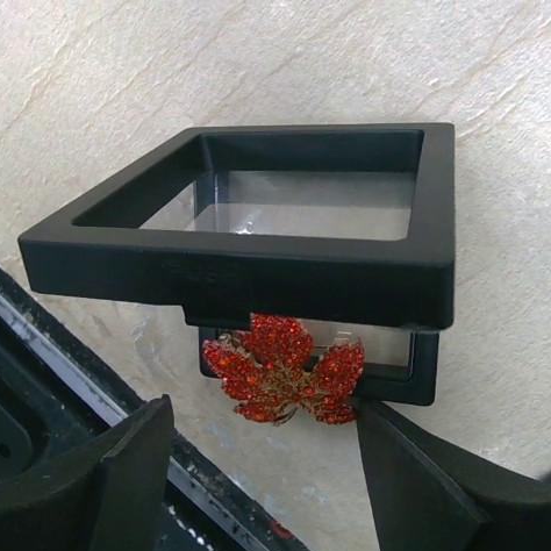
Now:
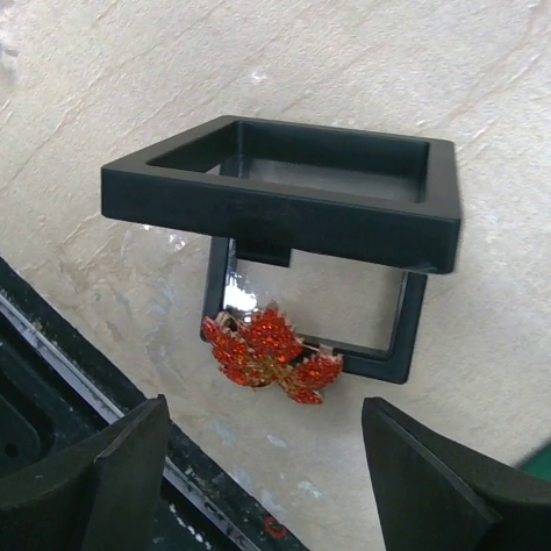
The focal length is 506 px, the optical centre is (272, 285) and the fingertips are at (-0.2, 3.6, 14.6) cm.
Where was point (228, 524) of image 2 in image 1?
[233, 522]
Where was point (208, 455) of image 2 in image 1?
[206, 456]
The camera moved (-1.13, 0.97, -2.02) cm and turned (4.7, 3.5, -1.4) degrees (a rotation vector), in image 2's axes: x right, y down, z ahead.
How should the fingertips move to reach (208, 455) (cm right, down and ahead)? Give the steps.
Same point in image 1: (206, 456)
Lens distortion: small
With the camera's turn undone = (206, 456) rotated by (-4.7, -3.5, 1.4) degrees = (167, 504)
Parallax in y = 504 − 455 = 49 px
Pixels from centre = 504 − 285 = 219 px
Depth = (focal length × move down − pixels from centre × move ahead) ÷ parallax = (506 × 0.97 − 219 × (-2.02)) ÷ 49 = (490.82 − (-442.38)) ÷ 49 = 933.2 ÷ 49 = 19.0 cm
Right of the camera = (x − centre x) × depth ÷ focal length = (208 − 272) × 19.0 ÷ 506 = -2.4 cm
Down from the camera = (y − centre y) × depth ÷ focal length = (455 − 285) × 19.0 ÷ 506 = 6.4 cm
From the fingertips = (right, down, depth) − fingertips = (-2.4, 6.4, 19.0) − (-0.2, 3.6, 14.6) = (-2.2, 2.8, 4.4) cm
Is that point where the fingertips would close? no
